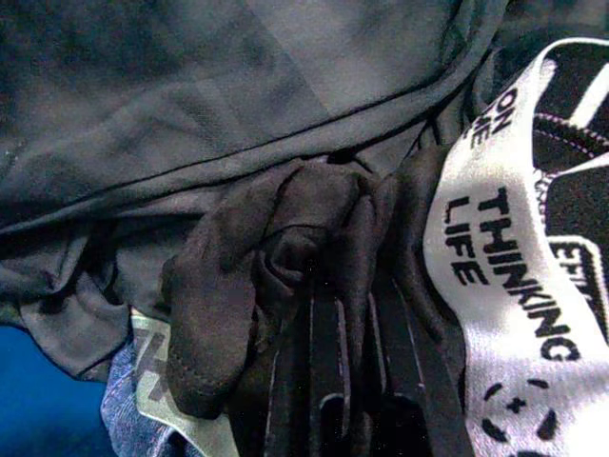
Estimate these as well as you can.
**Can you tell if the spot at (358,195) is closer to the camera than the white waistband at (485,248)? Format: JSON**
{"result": false}

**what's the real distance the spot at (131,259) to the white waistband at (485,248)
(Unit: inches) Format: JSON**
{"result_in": 4}

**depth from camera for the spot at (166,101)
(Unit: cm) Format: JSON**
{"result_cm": 11}

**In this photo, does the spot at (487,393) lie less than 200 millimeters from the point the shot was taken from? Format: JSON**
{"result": true}

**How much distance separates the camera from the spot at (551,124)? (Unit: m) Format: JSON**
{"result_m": 0.10}

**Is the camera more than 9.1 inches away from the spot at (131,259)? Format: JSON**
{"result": false}

